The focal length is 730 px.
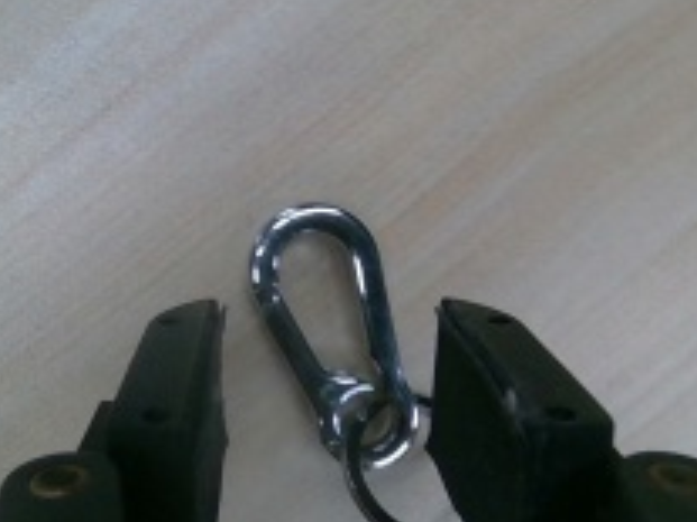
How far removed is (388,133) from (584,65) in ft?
0.130

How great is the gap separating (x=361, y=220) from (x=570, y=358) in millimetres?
50

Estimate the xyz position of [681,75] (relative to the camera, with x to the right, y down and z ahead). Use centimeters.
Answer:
(6.3, -3.5, 15.0)

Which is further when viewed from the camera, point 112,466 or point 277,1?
point 277,1

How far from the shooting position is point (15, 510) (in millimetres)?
62

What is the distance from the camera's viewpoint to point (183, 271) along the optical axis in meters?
0.127

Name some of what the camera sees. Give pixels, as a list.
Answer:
- keyring carabiner (321,314)

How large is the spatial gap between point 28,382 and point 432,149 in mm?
83

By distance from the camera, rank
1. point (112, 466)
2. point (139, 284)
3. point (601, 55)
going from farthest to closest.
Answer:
point (601, 55) > point (139, 284) > point (112, 466)

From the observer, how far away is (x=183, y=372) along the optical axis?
82mm

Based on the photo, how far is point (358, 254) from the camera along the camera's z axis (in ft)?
0.435

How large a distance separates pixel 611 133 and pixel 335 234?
57mm

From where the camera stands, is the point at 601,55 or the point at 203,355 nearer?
the point at 203,355

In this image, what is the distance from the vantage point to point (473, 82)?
0.457 feet

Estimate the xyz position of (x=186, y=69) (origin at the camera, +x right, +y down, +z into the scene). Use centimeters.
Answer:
(-2.8, -3.3, 12.6)

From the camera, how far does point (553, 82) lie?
143 mm

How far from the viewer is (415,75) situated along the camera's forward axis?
0.136 meters

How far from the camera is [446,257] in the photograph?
14.0 cm
